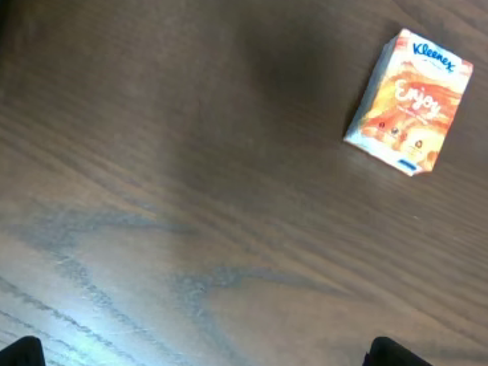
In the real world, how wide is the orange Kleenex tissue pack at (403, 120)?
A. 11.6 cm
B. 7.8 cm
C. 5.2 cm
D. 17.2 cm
C.

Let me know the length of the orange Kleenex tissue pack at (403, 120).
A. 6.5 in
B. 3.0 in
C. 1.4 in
B.

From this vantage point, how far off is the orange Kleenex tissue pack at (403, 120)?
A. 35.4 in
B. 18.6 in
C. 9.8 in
C.

